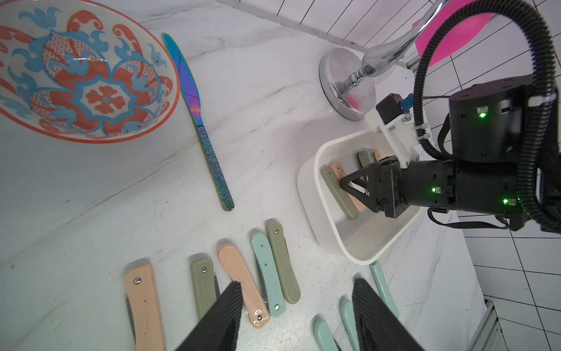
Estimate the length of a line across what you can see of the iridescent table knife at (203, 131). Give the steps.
True span ≈ 22.3 cm
Endpoints: (170, 36), (231, 209)
Span in the image = √((231 - 170)² + (209 - 36)²) = 183 px
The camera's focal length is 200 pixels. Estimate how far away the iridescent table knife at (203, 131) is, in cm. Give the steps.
Distance from the camera = focal length × true span / span in the image = 200 × 22.3 / 183 = 24.4 cm
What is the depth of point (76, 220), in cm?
17.4
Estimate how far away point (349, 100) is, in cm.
39.6
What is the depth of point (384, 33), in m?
0.530
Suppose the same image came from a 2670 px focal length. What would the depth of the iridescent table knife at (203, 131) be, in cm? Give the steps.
Distance from the camera = focal length × true span / span in the image = 2670 × 22.3 / 183 = 325.4 cm
